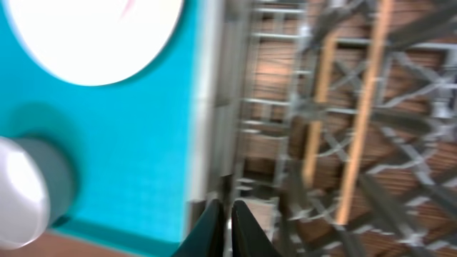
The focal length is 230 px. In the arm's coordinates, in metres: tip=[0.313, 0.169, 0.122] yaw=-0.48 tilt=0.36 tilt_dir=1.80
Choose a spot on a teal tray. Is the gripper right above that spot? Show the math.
Teal tray: at (116, 125)
Spot straight below the gripper: (259, 144)
Error right in the picture ~ -0.151 m
Error up in the picture ~ 0.013 m
Picture right, in the arm's axes = (cos(yaw), sin(yaw)) = (cos(-0.48), sin(-0.48)) = (0.887, -0.462)
Picture up, in the arm's axes = (-sin(yaw), cos(yaw)) = (0.462, 0.887)
Move = error right * picture right + error up * picture up = -0.151 * (0.887, -0.462) + 0.013 * (0.462, 0.887) = (-0.128, 0.081) m
Goal = tip + move = (0.313, 0.169) + (-0.128, 0.081) = (0.185, 0.250) m
Length of the move = sqrt((-0.128)**2 + 0.081**2) = 0.151 m
Lined up (within 0.02 m)? 0.151 >= 0.02, so no
